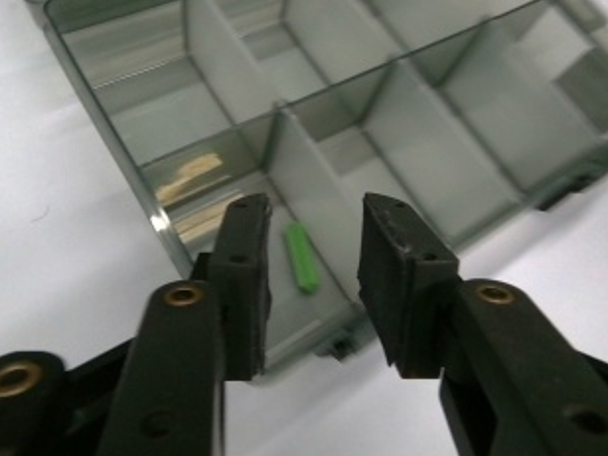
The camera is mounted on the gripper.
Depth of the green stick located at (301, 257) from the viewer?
Its depth is about 152mm.
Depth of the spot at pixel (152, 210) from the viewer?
Its depth is about 111mm.
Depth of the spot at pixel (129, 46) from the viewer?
Its depth is about 167mm.
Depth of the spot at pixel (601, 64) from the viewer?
Its depth is about 186mm.
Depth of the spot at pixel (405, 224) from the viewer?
Its depth is about 87mm.
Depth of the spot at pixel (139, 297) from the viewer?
Its depth is about 140mm.
